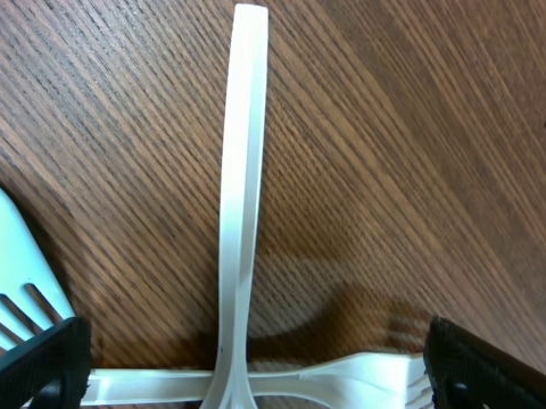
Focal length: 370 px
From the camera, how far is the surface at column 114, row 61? 9.4 cm.
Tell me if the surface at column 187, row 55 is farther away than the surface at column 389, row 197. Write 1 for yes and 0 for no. 0
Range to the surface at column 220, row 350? 10.9 cm.
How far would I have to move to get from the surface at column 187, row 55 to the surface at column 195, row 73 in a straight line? 0.5 cm.
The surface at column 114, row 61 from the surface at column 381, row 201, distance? 8.7 cm.
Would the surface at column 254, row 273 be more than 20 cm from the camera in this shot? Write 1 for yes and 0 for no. 0
